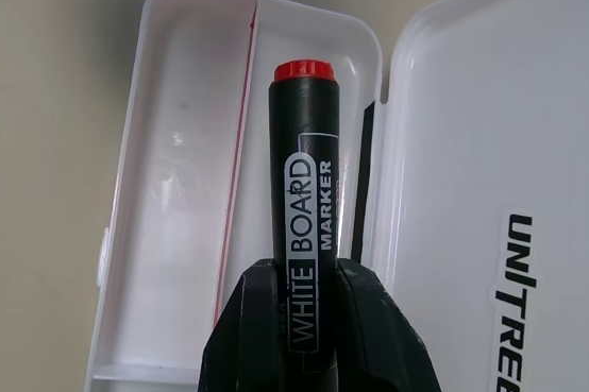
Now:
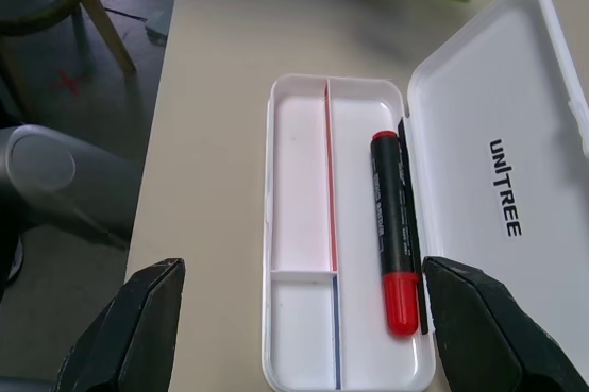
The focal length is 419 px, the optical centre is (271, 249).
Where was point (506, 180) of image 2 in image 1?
[520, 301]
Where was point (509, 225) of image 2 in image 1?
[502, 384]
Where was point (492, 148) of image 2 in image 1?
[512, 227]
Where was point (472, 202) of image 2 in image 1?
[451, 307]
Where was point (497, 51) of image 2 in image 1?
[577, 29]
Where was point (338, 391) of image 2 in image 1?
out of view
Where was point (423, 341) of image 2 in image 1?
out of view
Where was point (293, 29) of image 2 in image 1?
out of view
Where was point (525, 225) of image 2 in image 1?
out of view
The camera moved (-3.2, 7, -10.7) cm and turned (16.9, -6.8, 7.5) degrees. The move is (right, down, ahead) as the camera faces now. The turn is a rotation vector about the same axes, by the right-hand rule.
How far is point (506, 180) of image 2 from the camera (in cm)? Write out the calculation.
In image 1: (520, 301)
Lens distortion: small
Without the rotation = (520, 301) rotated by (-16.9, 6.8, -7.5) degrees = (631, 402)
Shift in y = 402 − 180 = 222 px
Pixels from centre = 402 − 249 = 153 px
Depth = (focal length × move down − pixels from centre × move ahead) ÷ shift = (419 × 7 − 153 × (-10.7)) ÷ 222 = (2933 − (-1637.1)) ÷ 222 = 4570.1 ÷ 222 = 20.6 cm
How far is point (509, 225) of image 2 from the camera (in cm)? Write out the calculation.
In image 1: (502, 384)
Lens distortion: small
Without the rotation = (502, 384) rotated by (-16.9, 6.8, -7.5) degrees = (645, 514)
Shift in y = 514 − 225 = 289 px
Pixels from centre = 514 − 249 = 265 px
Depth = (focal length × move down − pixels from centre × move ahead) ÷ shift = (419 × 7 − 265 × (-10.7)) ÷ 289 = (2933 − (-2835.5)) ÷ 289 = 5768.5 ÷ 289 = 20.0 cm
